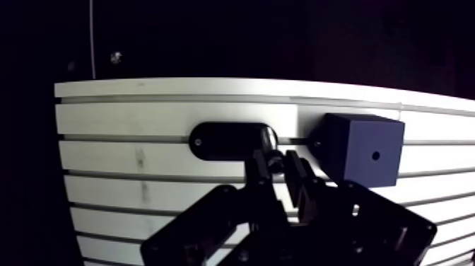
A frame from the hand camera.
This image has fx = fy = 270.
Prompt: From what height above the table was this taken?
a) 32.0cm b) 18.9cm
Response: a) 32.0cm

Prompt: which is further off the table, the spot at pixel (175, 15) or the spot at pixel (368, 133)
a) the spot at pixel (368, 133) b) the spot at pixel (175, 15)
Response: a) the spot at pixel (368, 133)

